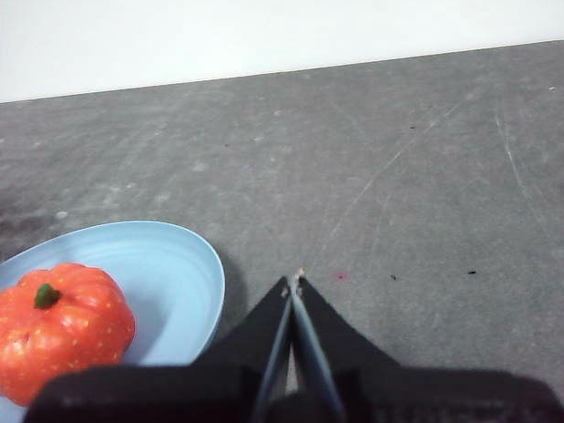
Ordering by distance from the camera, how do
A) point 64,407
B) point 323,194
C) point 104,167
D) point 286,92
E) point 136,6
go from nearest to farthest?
point 64,407, point 323,194, point 104,167, point 286,92, point 136,6

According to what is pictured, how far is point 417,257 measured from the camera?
11.77 inches

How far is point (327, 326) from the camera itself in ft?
0.31

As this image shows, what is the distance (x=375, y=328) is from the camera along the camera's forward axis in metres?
0.25

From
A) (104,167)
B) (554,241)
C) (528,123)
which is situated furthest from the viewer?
(104,167)

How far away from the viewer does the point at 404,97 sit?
1.815ft

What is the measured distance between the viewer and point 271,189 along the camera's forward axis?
40.6cm

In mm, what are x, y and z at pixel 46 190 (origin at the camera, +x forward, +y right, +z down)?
(470, -264, -24)

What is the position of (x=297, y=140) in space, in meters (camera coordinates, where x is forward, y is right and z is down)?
(0.487, 0.018, -0.084)

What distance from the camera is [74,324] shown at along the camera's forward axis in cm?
21.9

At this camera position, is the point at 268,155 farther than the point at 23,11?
No

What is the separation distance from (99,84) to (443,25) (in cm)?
61.5

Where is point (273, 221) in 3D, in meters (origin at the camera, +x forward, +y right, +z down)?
(0.362, -0.007, 0.008)

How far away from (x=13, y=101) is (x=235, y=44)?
0.45 metres

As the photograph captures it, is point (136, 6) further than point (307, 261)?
Yes

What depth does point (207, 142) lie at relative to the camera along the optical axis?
520mm

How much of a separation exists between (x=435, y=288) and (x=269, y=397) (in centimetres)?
21.5

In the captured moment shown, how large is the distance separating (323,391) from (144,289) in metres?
0.26

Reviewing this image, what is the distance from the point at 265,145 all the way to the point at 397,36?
36.2 centimetres

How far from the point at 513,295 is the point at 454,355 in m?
0.06

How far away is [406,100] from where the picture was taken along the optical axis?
542 millimetres

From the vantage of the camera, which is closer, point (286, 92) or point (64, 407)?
point (64, 407)

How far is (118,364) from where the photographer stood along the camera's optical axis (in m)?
0.24
